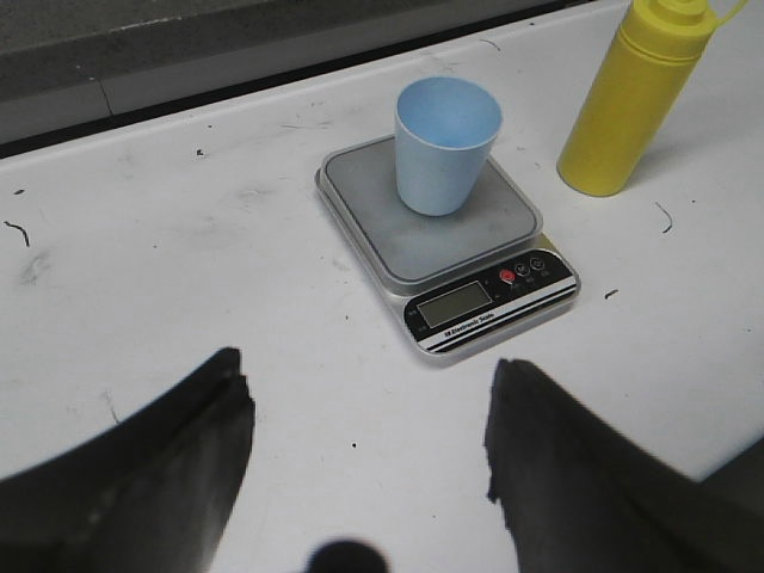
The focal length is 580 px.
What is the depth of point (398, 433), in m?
0.39
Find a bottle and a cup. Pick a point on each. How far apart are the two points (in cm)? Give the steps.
Bottle: at (661, 38), depth ≈ 41.1 cm
Cup: at (447, 116), depth ≈ 44.3 cm
Difference across the image ≈ 15.2 cm
Depth difference = 44.3 − 41.1 = 3.2 cm
Distance = √(difference across the image² + depth difference²) = √(15.2² + 3.2²) = 15.5 cm
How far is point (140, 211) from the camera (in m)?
0.49
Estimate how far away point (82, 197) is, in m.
0.49
